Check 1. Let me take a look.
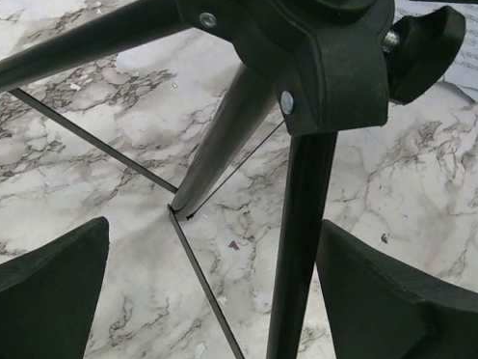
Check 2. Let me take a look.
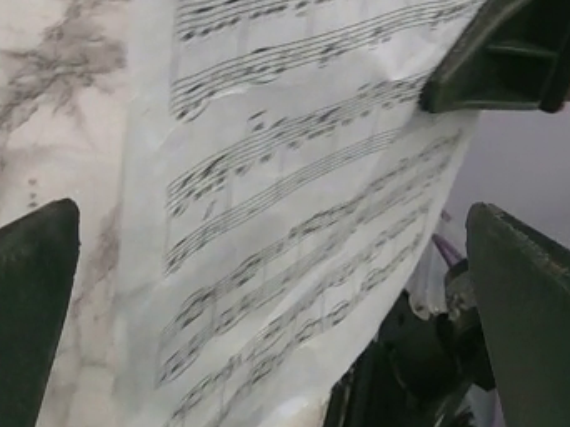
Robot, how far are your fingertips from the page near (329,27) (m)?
0.051 m
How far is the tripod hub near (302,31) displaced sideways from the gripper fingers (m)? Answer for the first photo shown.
0.024 m to the right
